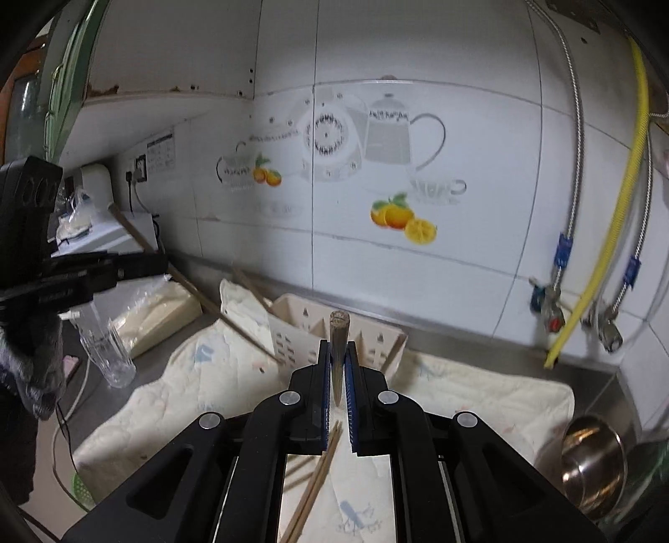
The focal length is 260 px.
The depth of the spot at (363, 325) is 35 cm.
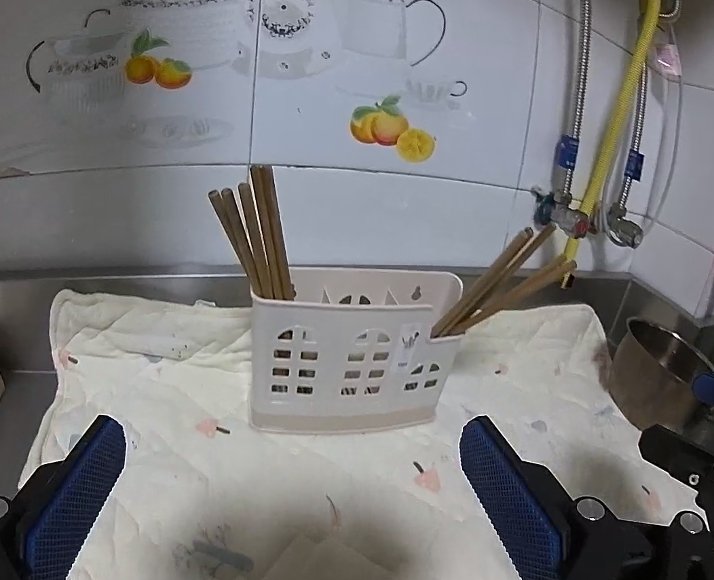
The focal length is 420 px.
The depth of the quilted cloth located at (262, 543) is 26 cm.
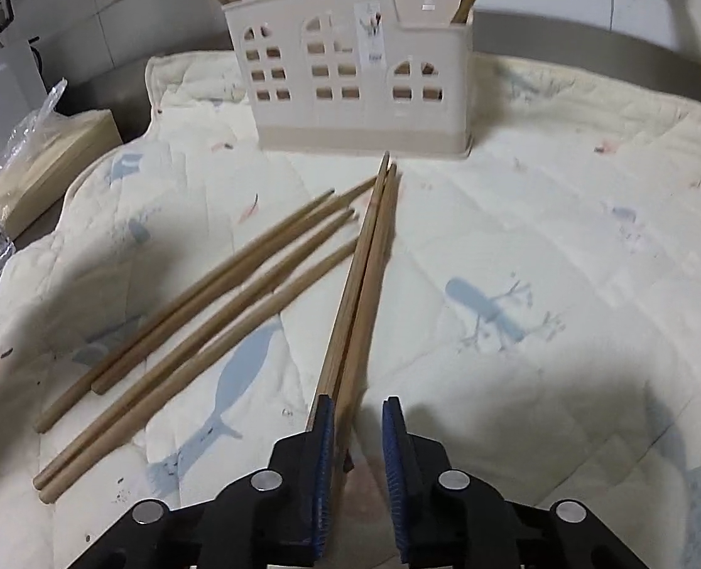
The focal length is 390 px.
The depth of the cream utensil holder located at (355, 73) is 26 cm.
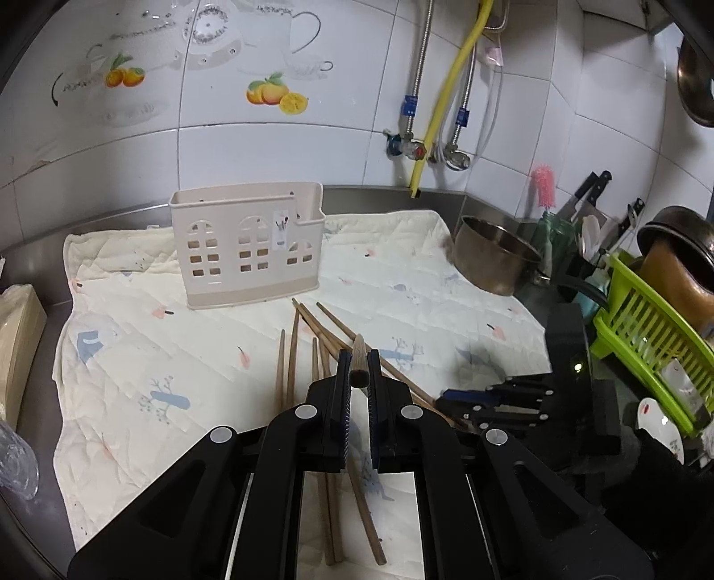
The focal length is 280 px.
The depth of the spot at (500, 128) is 51 cm.
